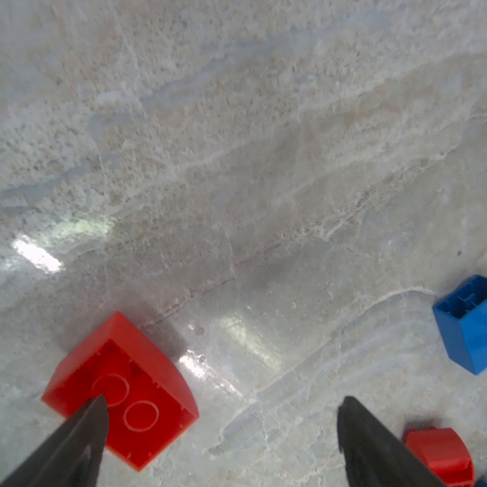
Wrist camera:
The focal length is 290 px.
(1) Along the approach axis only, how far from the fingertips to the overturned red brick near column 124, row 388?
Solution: 0.7cm
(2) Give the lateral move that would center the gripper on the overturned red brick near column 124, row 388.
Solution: left: 3.5cm
